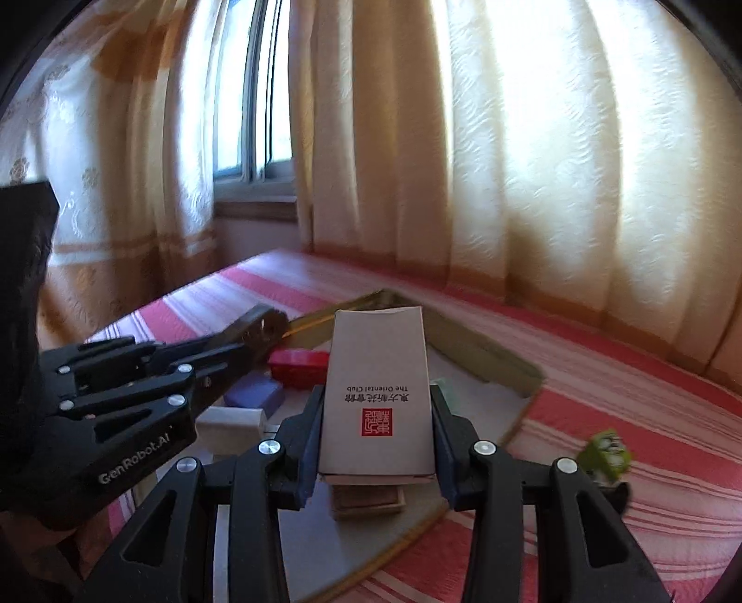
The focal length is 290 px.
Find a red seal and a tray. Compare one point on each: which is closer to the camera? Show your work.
Red seal: at (377, 422), depth: about 9.8 cm
Tray: at (487, 357), depth: about 23.9 cm
Comparison: 9.8 < 23.9
Closer: red seal
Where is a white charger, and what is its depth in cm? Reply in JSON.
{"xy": [232, 425], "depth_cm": 15.7}
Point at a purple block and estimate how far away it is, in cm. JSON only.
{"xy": [255, 394], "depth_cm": 20.4}
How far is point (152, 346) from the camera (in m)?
0.12
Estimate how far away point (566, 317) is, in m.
0.36
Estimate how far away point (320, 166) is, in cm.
45.7
